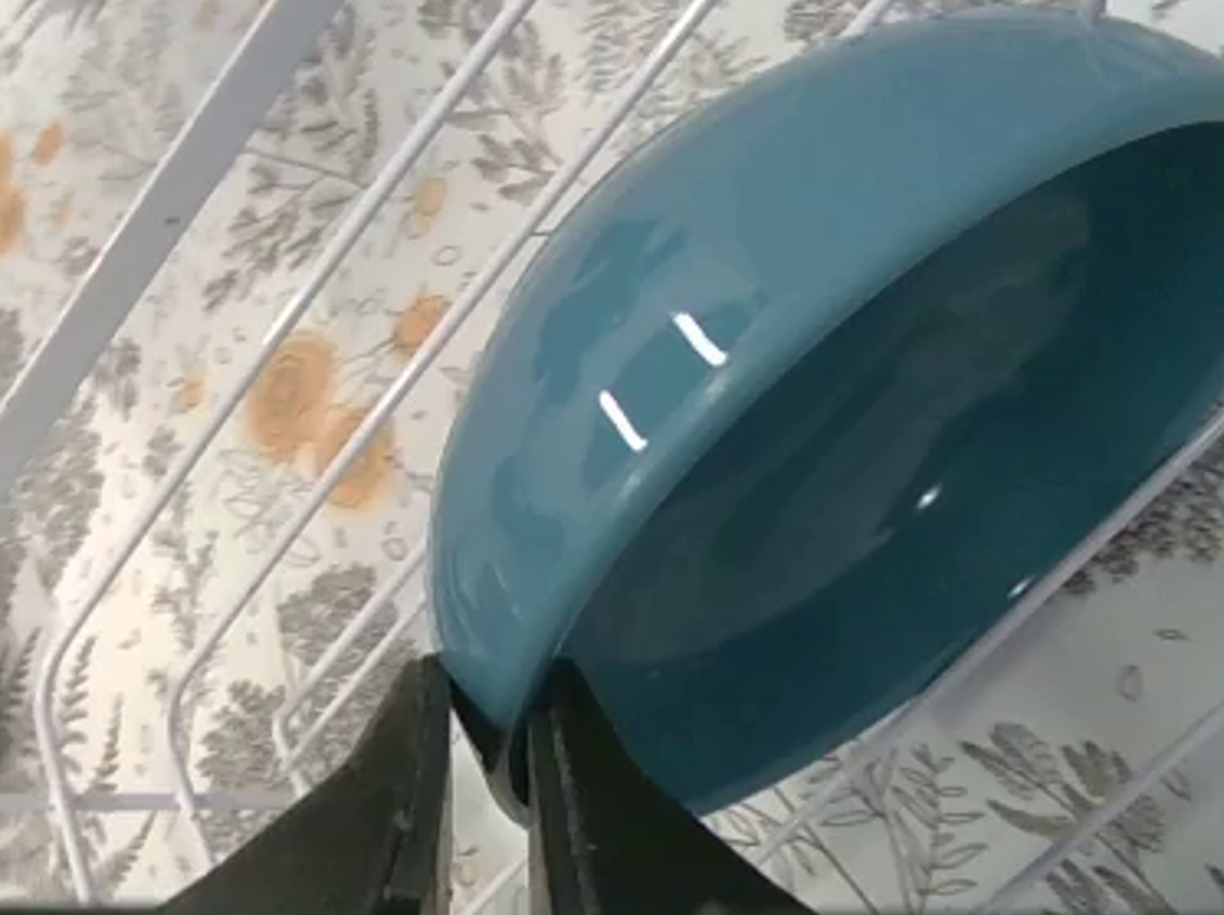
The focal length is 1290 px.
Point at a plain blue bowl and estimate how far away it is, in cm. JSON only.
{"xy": [956, 293], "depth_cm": 17.3}
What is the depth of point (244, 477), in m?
0.42
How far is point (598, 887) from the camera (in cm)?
8.0
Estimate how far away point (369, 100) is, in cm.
42.2
